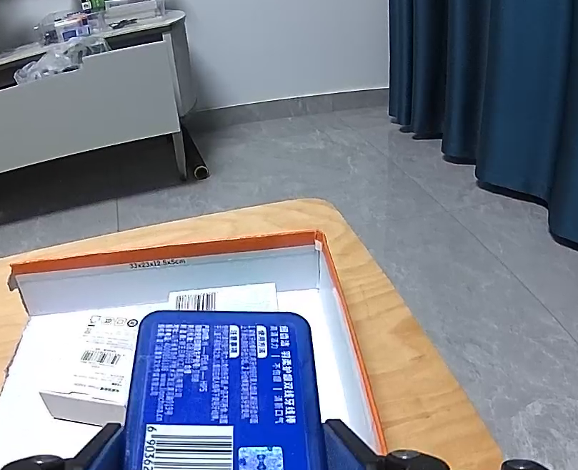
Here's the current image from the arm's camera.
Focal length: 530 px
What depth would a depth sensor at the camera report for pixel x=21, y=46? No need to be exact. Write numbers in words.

one hundred forty centimetres

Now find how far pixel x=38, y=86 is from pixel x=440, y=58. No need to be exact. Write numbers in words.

one hundred ten centimetres

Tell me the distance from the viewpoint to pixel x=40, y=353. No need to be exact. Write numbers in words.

thirty-three centimetres

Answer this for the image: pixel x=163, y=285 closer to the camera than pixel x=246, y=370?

nope

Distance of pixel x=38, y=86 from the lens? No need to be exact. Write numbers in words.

one hundred ten centimetres

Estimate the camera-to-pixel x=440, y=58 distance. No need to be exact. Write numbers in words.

one hundred forty-nine centimetres

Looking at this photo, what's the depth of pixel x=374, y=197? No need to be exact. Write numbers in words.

one hundred thirty-three centimetres

